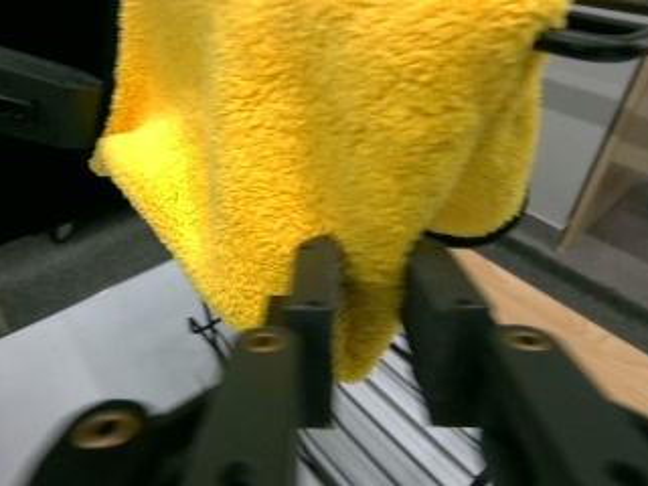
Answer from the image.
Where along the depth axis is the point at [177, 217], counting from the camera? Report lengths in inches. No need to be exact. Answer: 7
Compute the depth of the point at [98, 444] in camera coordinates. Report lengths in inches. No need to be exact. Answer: 2
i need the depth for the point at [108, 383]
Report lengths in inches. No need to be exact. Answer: 13
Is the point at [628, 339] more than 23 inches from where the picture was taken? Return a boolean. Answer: True
